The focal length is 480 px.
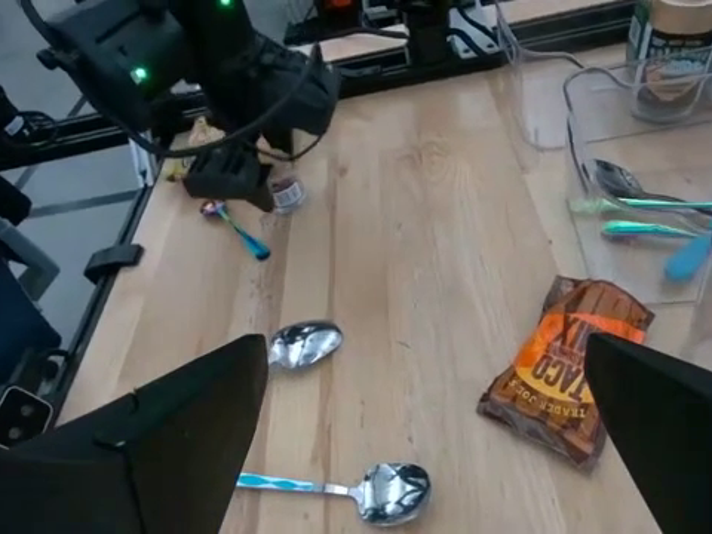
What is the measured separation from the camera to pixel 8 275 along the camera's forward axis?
104.1cm

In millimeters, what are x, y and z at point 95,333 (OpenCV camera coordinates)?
(-241, 61, 454)

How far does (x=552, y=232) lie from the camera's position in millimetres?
405

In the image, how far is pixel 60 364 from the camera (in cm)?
43.5

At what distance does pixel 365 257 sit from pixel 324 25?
2523 mm

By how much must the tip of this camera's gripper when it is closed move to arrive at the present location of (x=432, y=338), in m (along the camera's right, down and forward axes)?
(0.043, 0.036, 0.256)

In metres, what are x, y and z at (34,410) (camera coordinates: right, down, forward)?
(-0.248, 0.111, 0.379)

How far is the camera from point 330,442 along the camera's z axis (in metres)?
0.330

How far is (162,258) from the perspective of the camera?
1.642ft

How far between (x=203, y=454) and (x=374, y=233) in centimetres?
38.4

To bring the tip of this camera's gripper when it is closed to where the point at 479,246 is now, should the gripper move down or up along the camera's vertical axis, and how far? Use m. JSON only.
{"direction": "up", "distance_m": 0.037}

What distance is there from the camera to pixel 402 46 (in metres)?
0.644

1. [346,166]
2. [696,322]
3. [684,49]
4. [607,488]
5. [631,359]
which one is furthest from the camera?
[346,166]

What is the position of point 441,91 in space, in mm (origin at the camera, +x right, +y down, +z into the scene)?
(107, -218, 591)

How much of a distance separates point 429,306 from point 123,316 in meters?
0.287

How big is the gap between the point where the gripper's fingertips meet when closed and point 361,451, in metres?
0.237

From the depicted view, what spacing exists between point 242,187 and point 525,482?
0.954 feet

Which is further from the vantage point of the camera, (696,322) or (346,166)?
(346,166)

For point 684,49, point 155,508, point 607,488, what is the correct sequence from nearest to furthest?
point 155,508 → point 607,488 → point 684,49

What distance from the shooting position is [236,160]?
387mm

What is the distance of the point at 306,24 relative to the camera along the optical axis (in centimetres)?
266.3

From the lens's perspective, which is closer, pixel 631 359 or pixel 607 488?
pixel 631 359

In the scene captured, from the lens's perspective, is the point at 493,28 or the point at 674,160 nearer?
the point at 674,160

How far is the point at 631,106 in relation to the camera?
18.88 inches

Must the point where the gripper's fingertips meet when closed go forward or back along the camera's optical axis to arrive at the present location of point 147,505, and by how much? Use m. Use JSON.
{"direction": "back", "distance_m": 0.045}

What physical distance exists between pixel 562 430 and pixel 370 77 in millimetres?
483

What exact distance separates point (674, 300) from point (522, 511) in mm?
190
